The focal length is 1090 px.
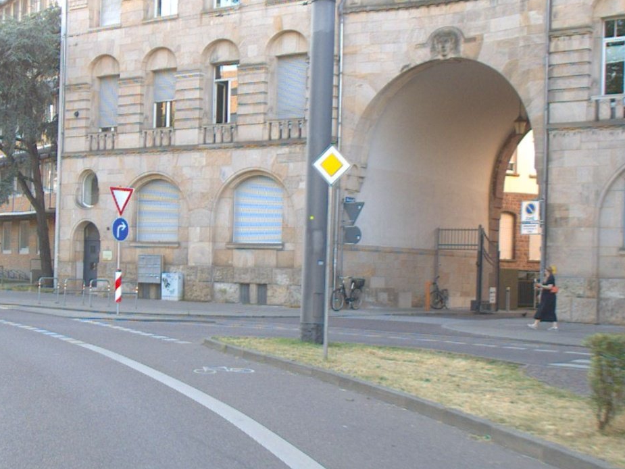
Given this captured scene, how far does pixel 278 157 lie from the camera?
38.3 metres

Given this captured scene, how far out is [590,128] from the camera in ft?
106

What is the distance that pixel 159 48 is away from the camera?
4155 cm

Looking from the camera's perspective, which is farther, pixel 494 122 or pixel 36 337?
pixel 494 122

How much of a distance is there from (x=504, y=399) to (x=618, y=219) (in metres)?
21.2

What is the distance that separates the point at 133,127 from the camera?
138 feet

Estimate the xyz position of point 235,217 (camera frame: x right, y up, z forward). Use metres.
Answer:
(-2.83, 0.58, 39.75)

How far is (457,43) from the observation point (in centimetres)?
3532

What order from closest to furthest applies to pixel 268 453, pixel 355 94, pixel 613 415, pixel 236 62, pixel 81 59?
pixel 268 453
pixel 613 415
pixel 355 94
pixel 236 62
pixel 81 59

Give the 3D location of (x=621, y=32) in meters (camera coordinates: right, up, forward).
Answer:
(10.08, 6.29, 37.04)

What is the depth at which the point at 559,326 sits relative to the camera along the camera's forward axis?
29766 millimetres

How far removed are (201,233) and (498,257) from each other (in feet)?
52.4

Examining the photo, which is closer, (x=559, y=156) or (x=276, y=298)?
(x=559, y=156)

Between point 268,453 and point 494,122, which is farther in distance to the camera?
point 494,122

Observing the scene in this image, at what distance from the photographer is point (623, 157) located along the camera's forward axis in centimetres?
3132

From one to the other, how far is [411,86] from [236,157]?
6.65m

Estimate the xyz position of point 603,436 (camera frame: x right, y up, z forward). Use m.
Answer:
(2.39, -1.58, 9.21)

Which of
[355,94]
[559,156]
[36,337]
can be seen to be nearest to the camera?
[36,337]

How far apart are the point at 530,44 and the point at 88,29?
735 inches

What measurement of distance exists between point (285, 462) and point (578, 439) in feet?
7.88

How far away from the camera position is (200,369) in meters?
15.1

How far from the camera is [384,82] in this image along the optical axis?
36.5 meters

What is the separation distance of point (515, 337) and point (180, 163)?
18222 mm
